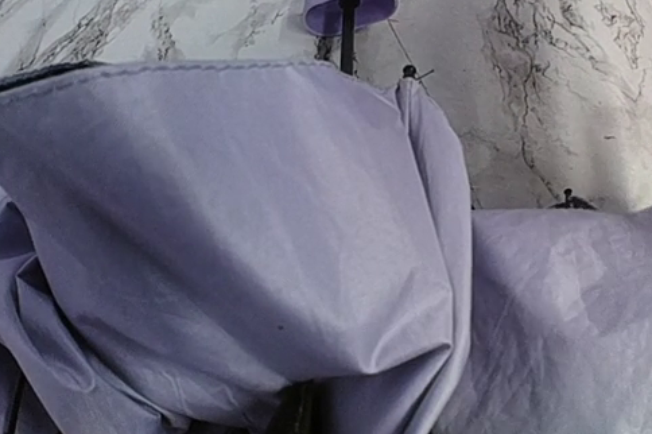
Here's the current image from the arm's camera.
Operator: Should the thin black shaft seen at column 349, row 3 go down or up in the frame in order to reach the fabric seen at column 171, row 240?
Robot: down
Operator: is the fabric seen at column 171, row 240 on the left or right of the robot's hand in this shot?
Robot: left
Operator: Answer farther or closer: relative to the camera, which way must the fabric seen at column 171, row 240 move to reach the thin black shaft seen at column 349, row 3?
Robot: farther
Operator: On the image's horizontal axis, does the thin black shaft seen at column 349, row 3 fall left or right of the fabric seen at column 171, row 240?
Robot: right
